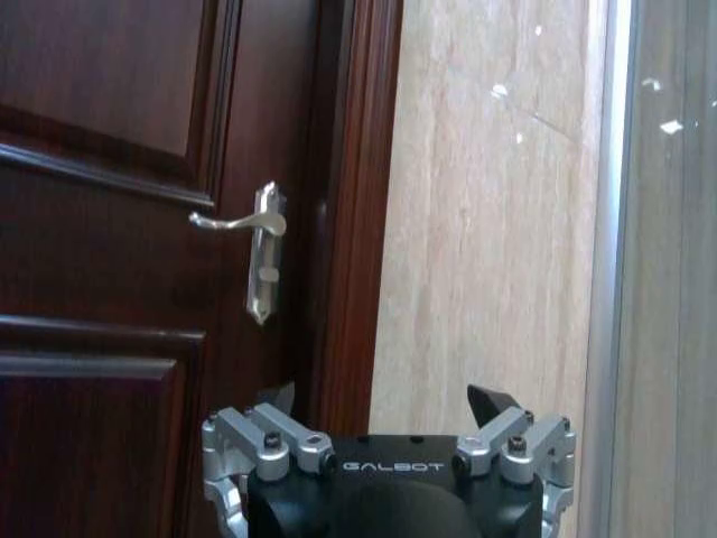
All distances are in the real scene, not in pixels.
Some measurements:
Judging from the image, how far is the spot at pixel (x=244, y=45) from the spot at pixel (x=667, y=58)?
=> Around 75.9 cm.
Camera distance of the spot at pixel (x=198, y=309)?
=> Around 47.5 cm.
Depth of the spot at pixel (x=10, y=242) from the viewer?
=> Around 39.3 cm.
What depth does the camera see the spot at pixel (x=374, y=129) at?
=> Around 46.2 cm.
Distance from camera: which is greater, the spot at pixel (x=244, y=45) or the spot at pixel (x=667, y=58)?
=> The spot at pixel (x=667, y=58).
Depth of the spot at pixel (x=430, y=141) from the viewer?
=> Around 52.3 cm.
